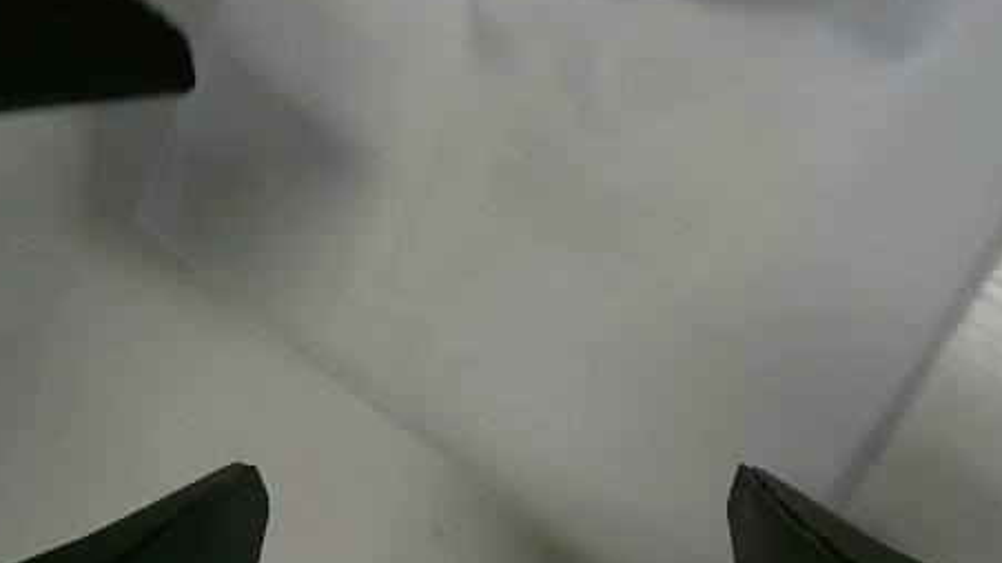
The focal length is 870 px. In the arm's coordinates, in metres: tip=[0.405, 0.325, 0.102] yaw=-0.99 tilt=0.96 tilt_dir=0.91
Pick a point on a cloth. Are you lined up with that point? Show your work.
Cloth: pixel (624, 156)
Spot straight below the gripper: (639, 457)
Gap right in the image ≈ -0.005 m
Gap up in the image ≈ 0.076 m
Image right, in the arm's axes = (cos(yaw), sin(yaw)) = (cos(-0.99), sin(-0.99)) = (0.549, -0.836)
Image up, in the arm's axes = (-sin(yaw), cos(yaw)) = (0.836, 0.549)
Move = gap right × image right + gap up × image up = -0.005 × (0.549, -0.836) + 0.076 × (0.836, 0.549) = (0.061, 0.046) m
Goal = tip + move = (0.405, 0.325) + (0.061, 0.046) = (0.466, 0.371) m
Length of the move = √(0.061² + 0.046²) = 0.076 m
Lined up (within 0.02 m)? 0.076 ≥ 0.02, so no
